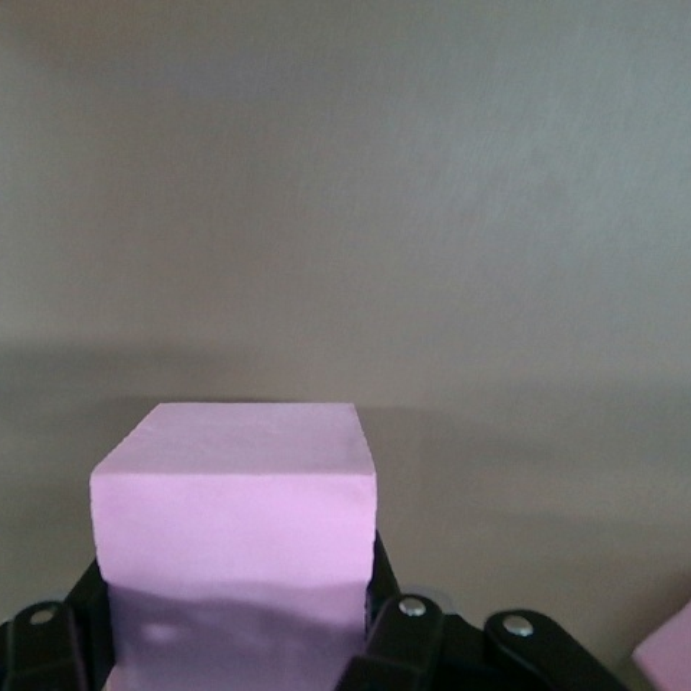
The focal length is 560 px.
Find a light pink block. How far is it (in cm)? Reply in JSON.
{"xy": [232, 510], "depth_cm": 11.8}
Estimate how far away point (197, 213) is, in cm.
21.7
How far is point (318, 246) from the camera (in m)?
0.216
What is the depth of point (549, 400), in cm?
21.8
